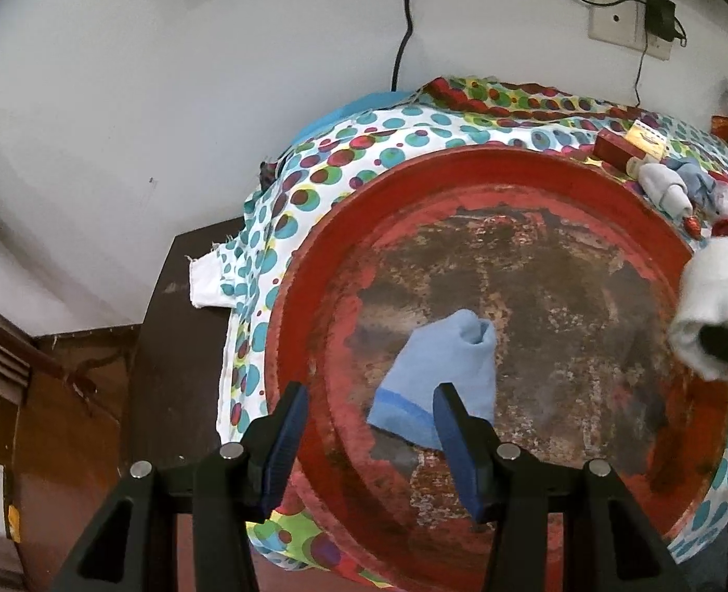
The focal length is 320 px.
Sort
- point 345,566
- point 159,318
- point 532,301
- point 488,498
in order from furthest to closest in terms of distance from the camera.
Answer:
1. point 159,318
2. point 532,301
3. point 345,566
4. point 488,498

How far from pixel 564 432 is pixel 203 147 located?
1.881ft

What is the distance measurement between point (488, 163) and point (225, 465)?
0.283m

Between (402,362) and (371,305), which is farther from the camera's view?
(371,305)

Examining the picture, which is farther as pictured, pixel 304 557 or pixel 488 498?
pixel 304 557

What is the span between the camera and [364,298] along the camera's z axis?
230 millimetres

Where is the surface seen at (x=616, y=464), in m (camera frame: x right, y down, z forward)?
(0.155, 0.102, 0.129)

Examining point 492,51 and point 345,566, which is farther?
point 492,51

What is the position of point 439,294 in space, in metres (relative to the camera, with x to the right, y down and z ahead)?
(0.053, -0.001, 0.220)

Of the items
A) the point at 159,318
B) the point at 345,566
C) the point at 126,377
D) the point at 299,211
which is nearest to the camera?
the point at 345,566

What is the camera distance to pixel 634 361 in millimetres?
158

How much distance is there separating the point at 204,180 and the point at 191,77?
196 millimetres

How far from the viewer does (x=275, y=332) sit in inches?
7.31

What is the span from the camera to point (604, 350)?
169 millimetres

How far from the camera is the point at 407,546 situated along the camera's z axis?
0.438ft

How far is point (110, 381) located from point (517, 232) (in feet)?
4.638

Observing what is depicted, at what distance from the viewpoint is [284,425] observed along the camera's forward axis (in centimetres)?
9.0

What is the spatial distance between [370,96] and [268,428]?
0.380 m

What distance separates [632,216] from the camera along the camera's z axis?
19.6cm

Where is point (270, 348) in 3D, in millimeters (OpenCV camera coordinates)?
(-55, 31, 180)

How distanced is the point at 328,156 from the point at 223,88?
0.739 feet

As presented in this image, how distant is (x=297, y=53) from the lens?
0.317 metres

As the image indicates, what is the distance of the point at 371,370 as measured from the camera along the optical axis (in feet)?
0.660
